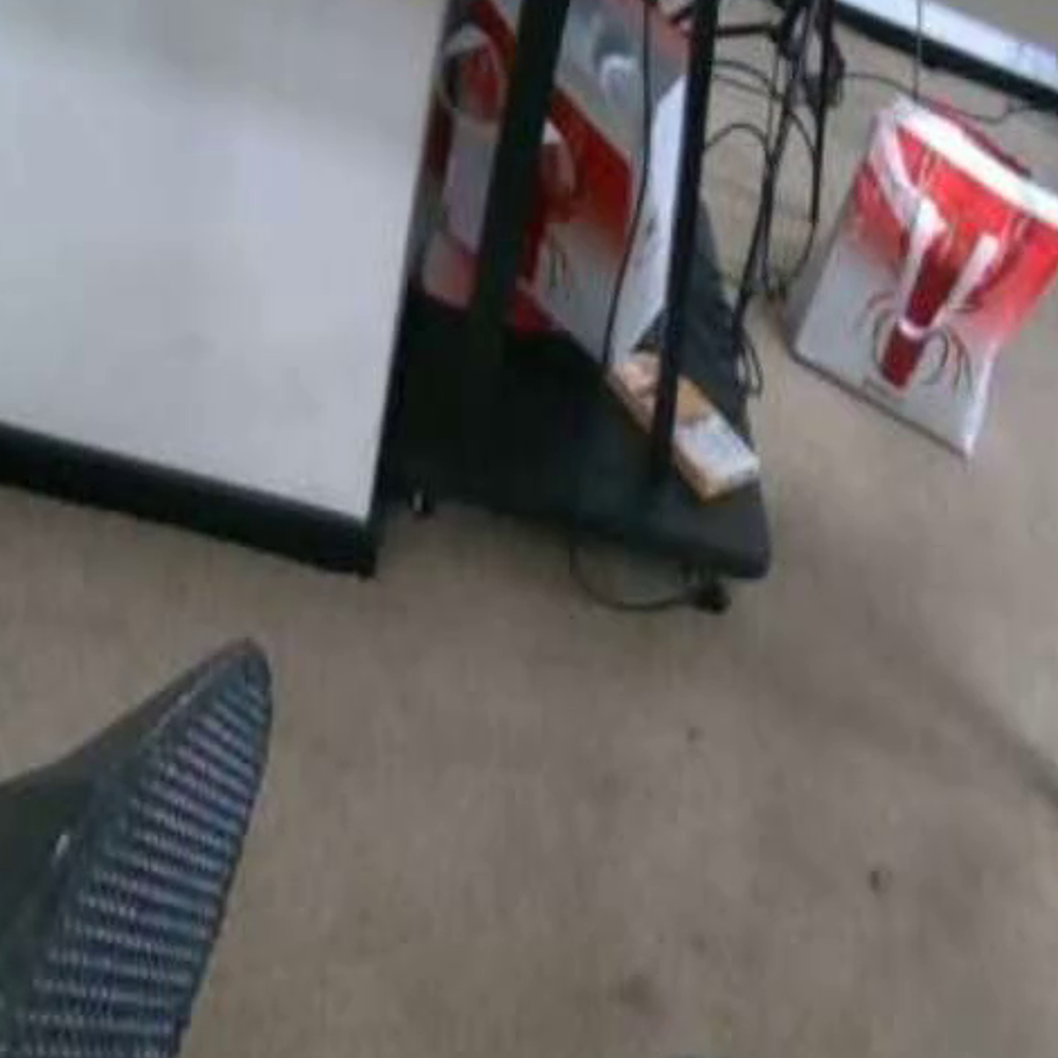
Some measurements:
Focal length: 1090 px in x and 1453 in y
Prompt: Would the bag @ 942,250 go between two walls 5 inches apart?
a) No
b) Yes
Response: a

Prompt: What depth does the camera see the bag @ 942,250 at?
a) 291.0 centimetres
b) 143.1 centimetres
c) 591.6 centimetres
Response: b

